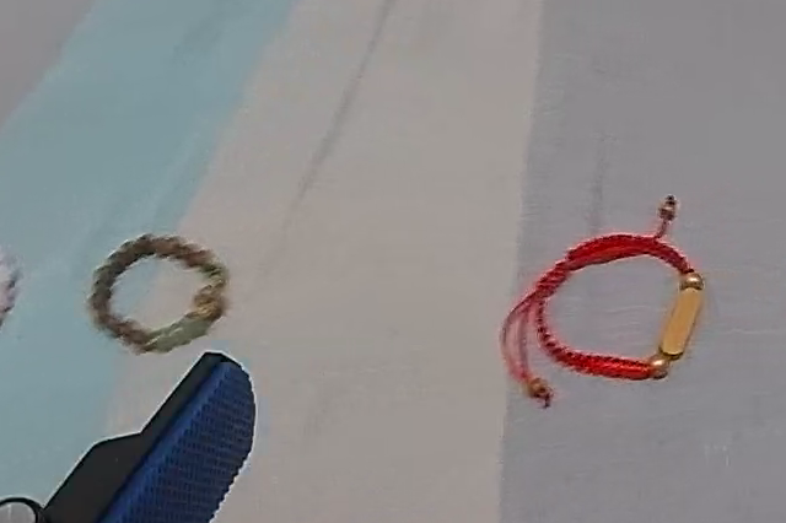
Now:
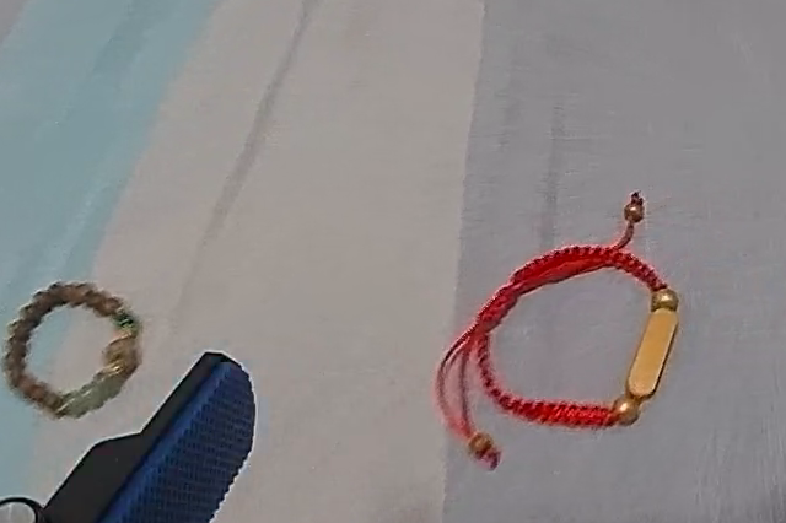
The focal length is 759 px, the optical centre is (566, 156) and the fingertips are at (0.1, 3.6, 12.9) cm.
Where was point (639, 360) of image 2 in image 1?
[670, 328]
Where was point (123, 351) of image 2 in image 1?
[212, 297]
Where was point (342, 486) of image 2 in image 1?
[412, 419]
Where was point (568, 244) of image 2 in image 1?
[613, 232]
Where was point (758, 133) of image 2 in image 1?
[773, 156]
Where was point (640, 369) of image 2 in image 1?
[671, 335]
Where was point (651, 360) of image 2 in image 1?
[680, 328]
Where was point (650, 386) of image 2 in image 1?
[679, 348]
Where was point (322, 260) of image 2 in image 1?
[399, 233]
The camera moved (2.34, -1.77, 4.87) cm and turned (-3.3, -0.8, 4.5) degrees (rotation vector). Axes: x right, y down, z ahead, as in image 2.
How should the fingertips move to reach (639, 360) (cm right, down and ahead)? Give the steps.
Same point in image 1: (670, 328)
Lens distortion: small
With the camera's turn undone = (670, 328) rotated by (3.3, 0.8, -4.5) degrees = (691, 274)
Parallax in y = 274 - 360 = -86 px
Pixels from centre = 274 - 156 = 118 px
Depth = (focal length * move down - pixels from centre * move ahead) / parallax = (759 * (-1.77) - 118 * 4.87) / (-86) = (-1343.43 - 574.66) / (-86) = -1918.09 / (-86) = 22.3 cm
Right of the camera ≈ 2.2 cm
Down from the camera ≈ 6.2 cm
From the fingertips = (right, down, depth) - fingertips = (2.2, 6.2, 22.3) - (0.1, 3.6, 12.9) = (2.1, 2.6, 9.4) cm
Would closing now pinch that exact spot? no
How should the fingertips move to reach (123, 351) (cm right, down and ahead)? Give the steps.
Same point in image 1: (212, 297)
Lens distortion: too large to triangulate
Estimated depth ≈ 22.1 cm
Right of the camera ≈ -15.2 cm
Down from the camera ≈ 6.7 cm
From the fingertips = (right, down, depth) - fingertips = (-15.2, 6.7, 22.1) - (0.1, 3.6, 12.9) = (-15.3, 3.1, 9.2) cm
Would closing now pinch that exact spot? no
